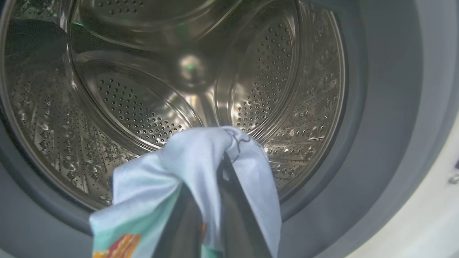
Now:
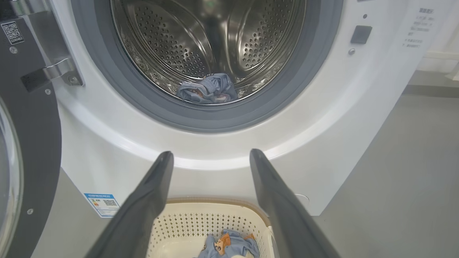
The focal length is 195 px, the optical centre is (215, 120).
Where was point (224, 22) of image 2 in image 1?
[210, 88]
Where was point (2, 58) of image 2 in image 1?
out of view
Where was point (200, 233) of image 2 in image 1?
out of view
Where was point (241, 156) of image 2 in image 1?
out of view
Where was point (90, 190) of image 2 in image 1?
out of view
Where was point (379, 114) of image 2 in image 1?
out of view
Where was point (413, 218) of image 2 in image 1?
out of view
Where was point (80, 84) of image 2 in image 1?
out of view
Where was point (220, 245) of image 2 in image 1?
out of view
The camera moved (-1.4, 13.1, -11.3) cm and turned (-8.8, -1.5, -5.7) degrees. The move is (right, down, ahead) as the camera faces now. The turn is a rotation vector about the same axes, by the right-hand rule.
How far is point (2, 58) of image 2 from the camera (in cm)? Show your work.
Same point in image 1: out of view, so can't triangulate
Depth by eye ≈ 17.8 cm
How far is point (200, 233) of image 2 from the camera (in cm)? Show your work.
Same point in image 1: out of view, so can't triangulate
Depth by eye ≈ 45.9 cm
